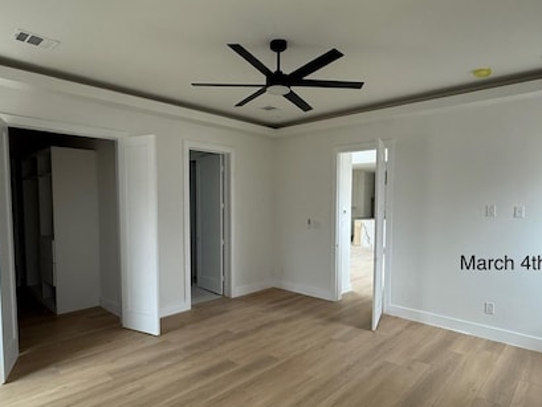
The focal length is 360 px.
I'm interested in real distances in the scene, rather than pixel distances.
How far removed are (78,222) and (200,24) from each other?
3.28 m

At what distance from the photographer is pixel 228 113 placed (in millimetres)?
5067

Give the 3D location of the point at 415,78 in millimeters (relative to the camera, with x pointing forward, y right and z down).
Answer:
(3664, 1422, -1216)

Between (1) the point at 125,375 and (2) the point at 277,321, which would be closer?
(1) the point at 125,375

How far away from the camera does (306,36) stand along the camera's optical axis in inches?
107

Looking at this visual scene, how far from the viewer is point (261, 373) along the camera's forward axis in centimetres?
301

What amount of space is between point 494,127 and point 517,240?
1.18 metres

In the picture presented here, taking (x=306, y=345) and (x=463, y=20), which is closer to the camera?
(x=463, y=20)

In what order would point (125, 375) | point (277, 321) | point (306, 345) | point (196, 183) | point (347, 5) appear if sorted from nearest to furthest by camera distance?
point (347, 5)
point (125, 375)
point (306, 345)
point (277, 321)
point (196, 183)

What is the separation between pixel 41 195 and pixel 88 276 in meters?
1.27

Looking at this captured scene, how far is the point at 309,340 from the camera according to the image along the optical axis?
3.74 meters

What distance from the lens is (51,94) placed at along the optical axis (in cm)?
354

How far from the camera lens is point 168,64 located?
3.27 metres

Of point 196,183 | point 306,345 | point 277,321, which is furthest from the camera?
point 196,183

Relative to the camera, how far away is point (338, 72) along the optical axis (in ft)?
11.2

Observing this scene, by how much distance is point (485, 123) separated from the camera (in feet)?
12.8

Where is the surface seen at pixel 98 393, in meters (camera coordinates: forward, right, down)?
(2.67, -1.33, 1.47)

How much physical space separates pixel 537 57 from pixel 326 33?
1.88 meters

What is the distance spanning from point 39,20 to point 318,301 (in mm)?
4396

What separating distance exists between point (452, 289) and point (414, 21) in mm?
2929

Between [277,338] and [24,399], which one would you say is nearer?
[24,399]

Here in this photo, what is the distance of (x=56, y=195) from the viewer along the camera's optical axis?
4455mm

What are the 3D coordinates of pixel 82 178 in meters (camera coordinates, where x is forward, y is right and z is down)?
(4.68, -2.47, -0.31)
